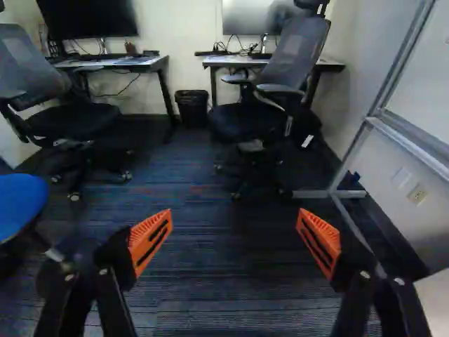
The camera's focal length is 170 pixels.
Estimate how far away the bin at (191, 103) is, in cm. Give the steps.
True size ≈ 42.5 cm
Edges: (191, 90), (191, 127)
Apparent size = 127 - 90 = 37 px
Depth = focal length × true size / apparent size = 170 × 42.5 / 37 = 195.3 cm
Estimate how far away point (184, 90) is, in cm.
204.0
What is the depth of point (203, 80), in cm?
197.2
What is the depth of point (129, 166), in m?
1.550
